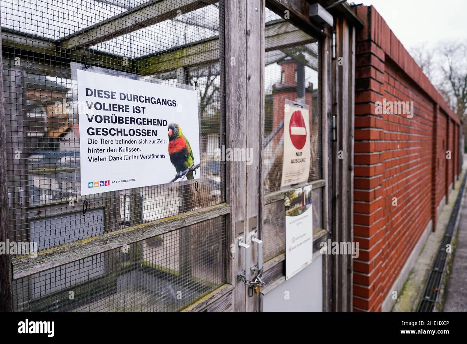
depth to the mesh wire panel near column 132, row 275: 1193 mm
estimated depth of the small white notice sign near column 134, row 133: 1138 mm
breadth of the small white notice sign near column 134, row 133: 356 mm
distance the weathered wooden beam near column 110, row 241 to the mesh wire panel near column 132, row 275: 152 mm
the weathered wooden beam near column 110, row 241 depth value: 1106 mm
